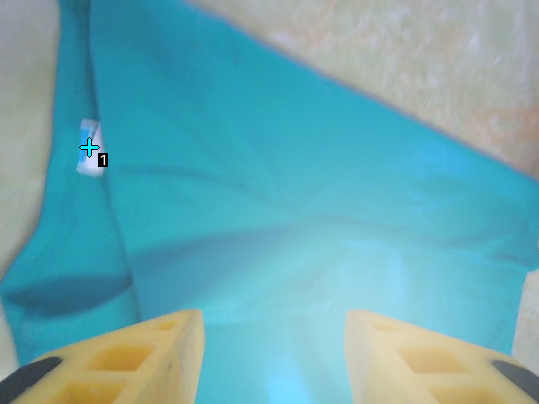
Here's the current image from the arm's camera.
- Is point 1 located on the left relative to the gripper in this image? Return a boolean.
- true
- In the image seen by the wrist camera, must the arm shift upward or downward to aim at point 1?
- Head up to aim at point 1.
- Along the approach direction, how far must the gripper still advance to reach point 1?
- 91 millimeters along the approach axis.
